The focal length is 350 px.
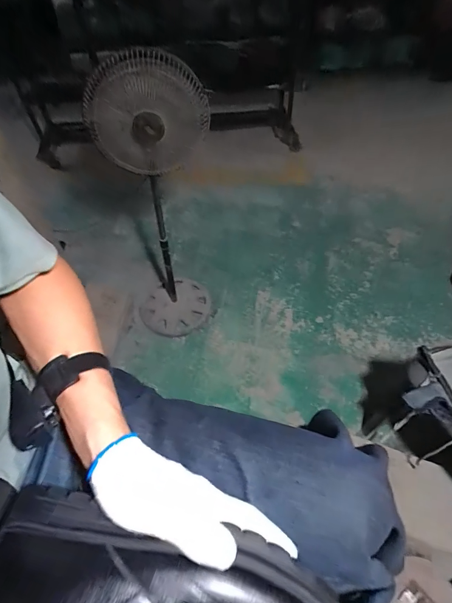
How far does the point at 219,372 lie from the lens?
4.355ft

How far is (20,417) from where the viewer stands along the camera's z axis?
357 millimetres

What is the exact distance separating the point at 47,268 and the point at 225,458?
276mm

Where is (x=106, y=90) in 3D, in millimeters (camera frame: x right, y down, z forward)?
(-263, -462, 773)

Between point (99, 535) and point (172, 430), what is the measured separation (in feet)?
0.460

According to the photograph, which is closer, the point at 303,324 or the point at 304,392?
the point at 304,392

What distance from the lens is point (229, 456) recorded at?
0.385 m

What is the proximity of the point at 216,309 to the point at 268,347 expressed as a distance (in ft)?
0.898

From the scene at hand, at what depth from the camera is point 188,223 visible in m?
1.931

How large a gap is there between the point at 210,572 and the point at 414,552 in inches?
37.31

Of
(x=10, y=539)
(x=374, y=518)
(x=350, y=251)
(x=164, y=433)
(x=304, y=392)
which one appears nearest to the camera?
(x=10, y=539)

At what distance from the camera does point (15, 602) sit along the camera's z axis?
0.253m

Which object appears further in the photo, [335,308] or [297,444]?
[335,308]

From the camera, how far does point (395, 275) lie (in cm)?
159.0

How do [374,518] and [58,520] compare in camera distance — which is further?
[374,518]

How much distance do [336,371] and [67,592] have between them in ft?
3.849

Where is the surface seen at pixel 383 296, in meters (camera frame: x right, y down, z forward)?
(0.677, -0.022, 1.515)

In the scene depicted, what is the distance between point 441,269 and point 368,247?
1.089ft

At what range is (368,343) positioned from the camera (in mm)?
1363

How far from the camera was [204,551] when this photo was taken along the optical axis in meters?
0.270

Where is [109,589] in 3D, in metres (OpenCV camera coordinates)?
(-0.086, 0.211, 0.258)

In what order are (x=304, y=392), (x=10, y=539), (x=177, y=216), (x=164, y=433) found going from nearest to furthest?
(x=10, y=539), (x=164, y=433), (x=304, y=392), (x=177, y=216)

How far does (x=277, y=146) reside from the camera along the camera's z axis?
219.1 centimetres
